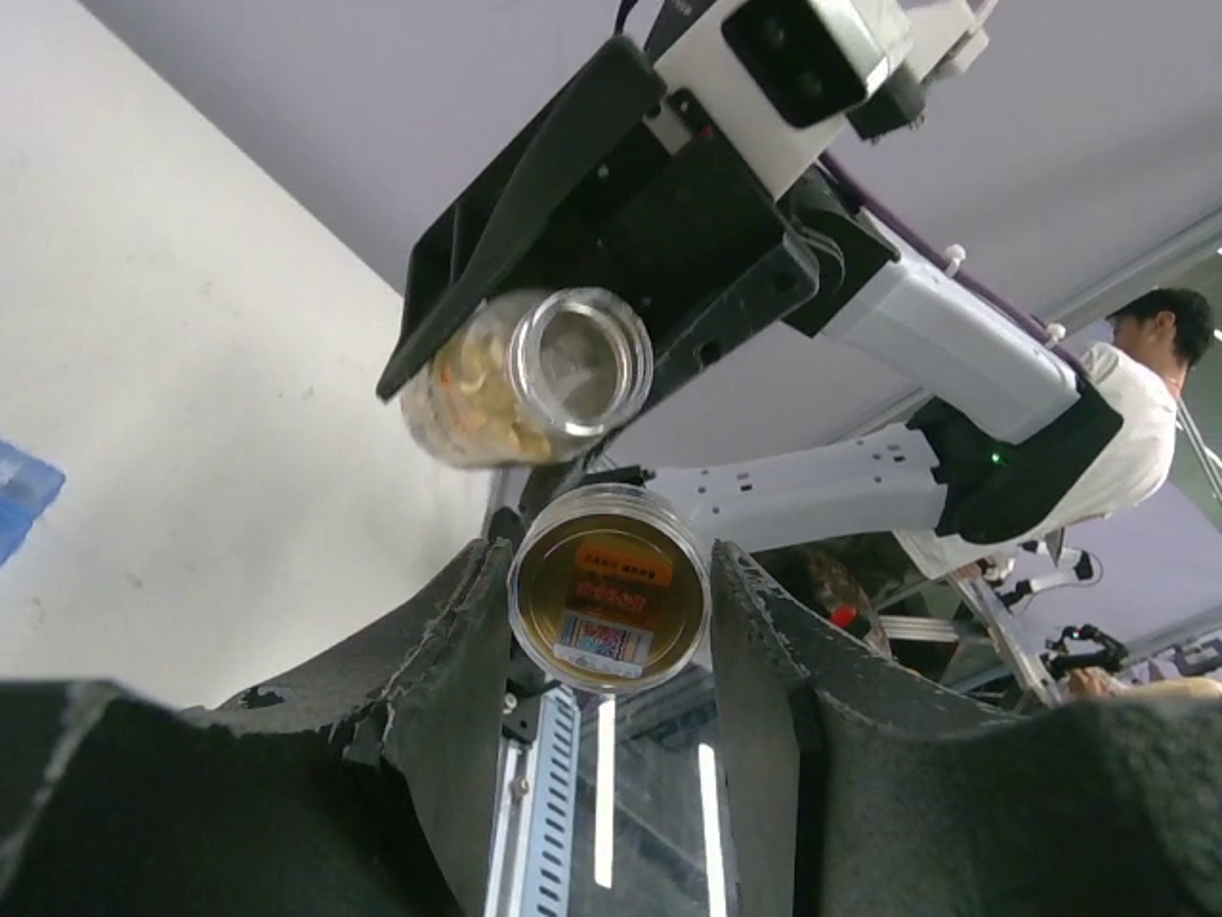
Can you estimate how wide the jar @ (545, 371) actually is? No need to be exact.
0.05m.

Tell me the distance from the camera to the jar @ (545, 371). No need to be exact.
0.19m.

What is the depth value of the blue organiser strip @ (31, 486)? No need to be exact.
0.32m.

